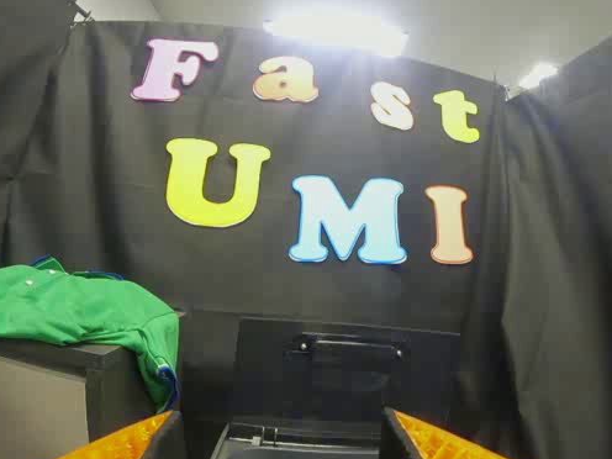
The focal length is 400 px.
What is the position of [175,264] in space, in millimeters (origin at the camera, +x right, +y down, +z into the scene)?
(-379, 114, 1133)

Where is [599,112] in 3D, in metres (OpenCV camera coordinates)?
(1.024, -0.494, 1.086)

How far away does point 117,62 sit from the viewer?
1.187 meters

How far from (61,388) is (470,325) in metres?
1.270

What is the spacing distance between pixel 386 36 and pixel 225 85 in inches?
78.73

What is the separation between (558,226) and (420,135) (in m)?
0.611

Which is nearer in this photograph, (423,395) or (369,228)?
(423,395)

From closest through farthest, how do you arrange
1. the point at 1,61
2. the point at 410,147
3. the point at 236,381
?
the point at 236,381 < the point at 1,61 < the point at 410,147

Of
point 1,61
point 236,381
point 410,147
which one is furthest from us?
point 410,147

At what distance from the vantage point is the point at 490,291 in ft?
4.198

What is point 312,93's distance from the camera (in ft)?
4.477

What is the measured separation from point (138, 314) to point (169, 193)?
0.828 metres

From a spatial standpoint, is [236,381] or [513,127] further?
[513,127]

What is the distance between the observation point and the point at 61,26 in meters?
1.091

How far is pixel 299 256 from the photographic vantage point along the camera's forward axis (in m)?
1.199

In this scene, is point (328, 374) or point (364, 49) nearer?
point (328, 374)

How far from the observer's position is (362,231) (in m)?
1.238

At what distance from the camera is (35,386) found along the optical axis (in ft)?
0.892

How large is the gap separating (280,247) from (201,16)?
2578mm

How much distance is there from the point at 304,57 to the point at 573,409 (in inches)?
63.14

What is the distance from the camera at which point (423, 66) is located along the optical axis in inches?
60.13

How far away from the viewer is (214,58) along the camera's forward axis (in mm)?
1313

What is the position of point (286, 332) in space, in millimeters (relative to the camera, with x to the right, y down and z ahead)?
(-29, 179, 595)
